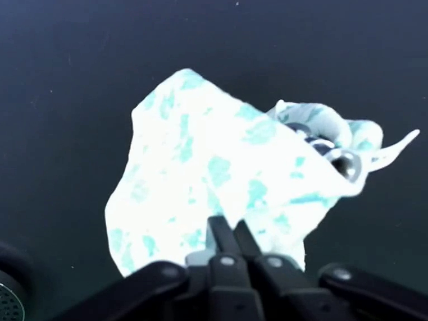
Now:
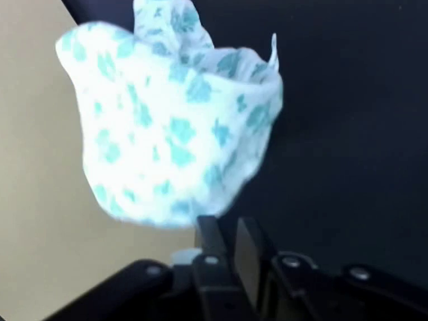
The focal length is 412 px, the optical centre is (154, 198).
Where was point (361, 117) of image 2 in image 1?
[113, 93]
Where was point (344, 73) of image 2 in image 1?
[96, 31]
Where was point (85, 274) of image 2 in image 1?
out of view
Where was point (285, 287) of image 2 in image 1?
on the gripper
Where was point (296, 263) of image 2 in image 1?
on the gripper
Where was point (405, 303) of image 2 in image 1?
on the gripper
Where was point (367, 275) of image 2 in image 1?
on the gripper
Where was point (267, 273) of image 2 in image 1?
on the gripper
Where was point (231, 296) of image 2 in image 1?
on the gripper
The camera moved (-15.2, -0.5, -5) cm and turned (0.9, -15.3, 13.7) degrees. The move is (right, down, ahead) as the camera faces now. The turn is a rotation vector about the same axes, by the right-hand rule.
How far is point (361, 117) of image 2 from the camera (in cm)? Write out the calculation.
Same point in image 1: (113, 93)
Lens distortion: small
Corrected for the turn = (113, 93) rotated by (-0.9, 15.3, -13.7) degrees = (200, 99)
Shift in x = 200 - 361 = -161 px
Pixels from centre = 200 - 154 = 46 px
Depth = (focal length × move right - pixels from centre × move ahead) / shift = (412 × (-15.2) - 46 × (-5)) / (-161) = (-6262.4 - (-230)) / (-161) = -6032.4 / (-161) = 37.5 cm
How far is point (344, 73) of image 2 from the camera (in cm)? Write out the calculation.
Same point in image 1: (96, 31)
Lens distortion: small
Corrected for the turn = (96, 31) rotated by (-0.9, 15.3, -13.7) degrees = (169, 46)
Shift in x = 169 - 344 = -175 px
Pixels from centre = 169 - 154 = 15 px
Depth = (focal length × move right - pixels from centre × move ahead) / shift = (412 × (-15.2) - 15 × (-5)) / (-175) = (-6262.4 - (-75)) / (-175) = -6187.4 / (-175) = 35.4 cm
